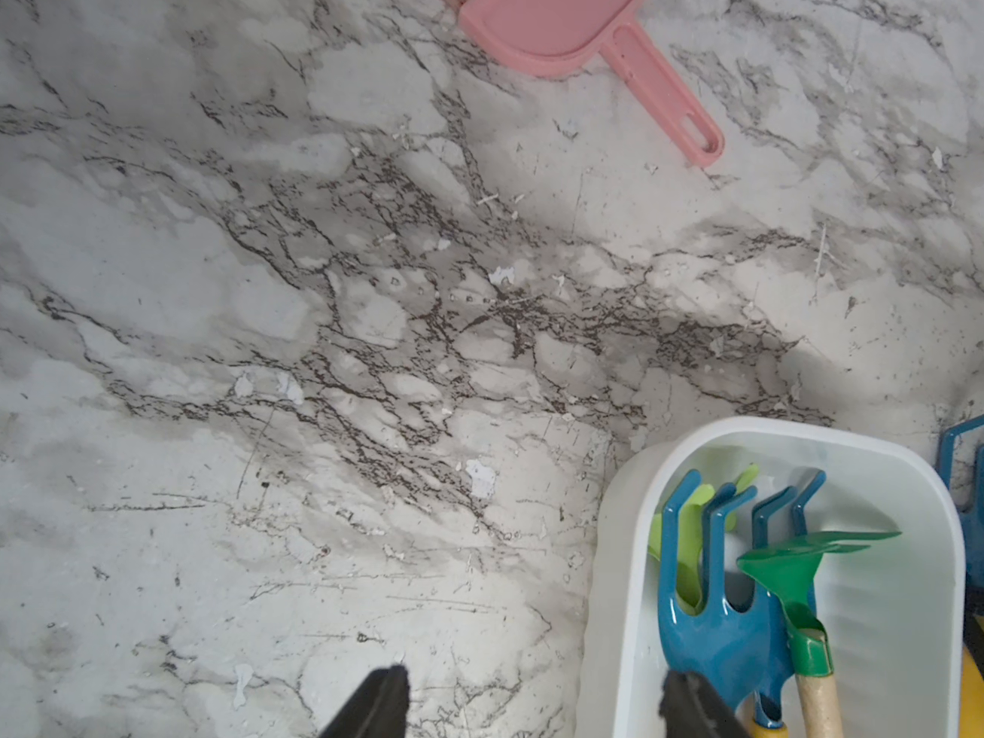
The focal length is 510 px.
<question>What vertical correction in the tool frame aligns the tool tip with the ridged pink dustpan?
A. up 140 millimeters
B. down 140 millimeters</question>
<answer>A</answer>
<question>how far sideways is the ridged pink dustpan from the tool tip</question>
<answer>right 9 millimeters</answer>
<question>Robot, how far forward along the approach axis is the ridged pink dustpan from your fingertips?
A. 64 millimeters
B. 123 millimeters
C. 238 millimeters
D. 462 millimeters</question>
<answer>C</answer>
